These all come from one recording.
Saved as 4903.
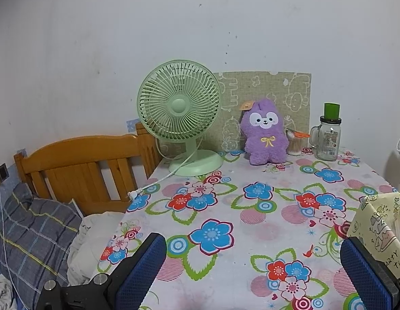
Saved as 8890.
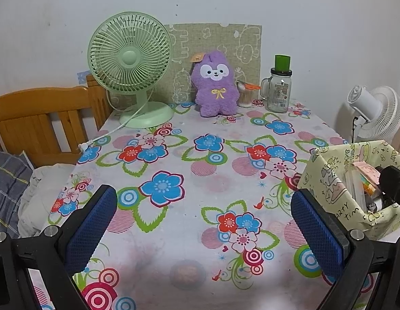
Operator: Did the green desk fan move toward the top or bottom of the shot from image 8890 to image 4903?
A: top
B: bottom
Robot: B
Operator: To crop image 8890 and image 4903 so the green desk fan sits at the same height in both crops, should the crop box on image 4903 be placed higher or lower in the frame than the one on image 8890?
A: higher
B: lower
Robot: B
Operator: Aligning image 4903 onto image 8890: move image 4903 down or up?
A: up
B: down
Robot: A
